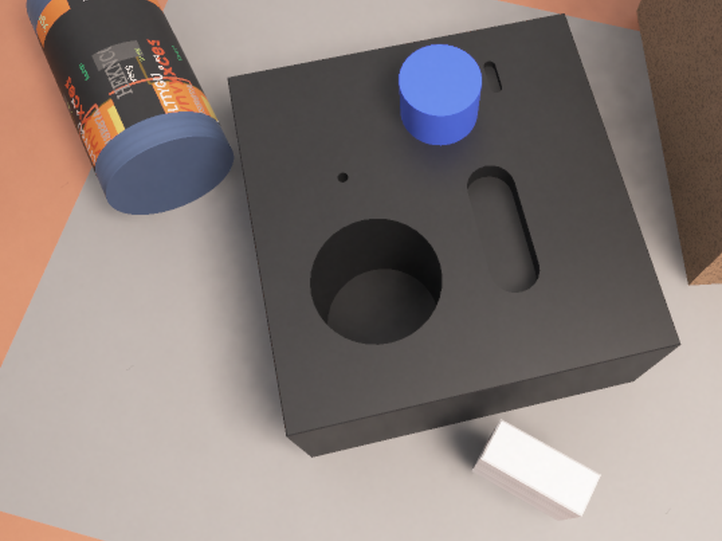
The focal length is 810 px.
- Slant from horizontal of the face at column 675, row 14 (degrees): 90
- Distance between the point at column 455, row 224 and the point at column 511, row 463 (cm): 10.0
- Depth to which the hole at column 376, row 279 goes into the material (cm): 6.7
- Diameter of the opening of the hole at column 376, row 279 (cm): 5.4
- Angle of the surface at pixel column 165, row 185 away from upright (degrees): 0
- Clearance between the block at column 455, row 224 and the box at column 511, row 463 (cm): 1.0
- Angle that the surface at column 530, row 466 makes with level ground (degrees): 0
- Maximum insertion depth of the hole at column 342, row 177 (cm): 0.8
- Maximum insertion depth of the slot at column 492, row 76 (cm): 0.4
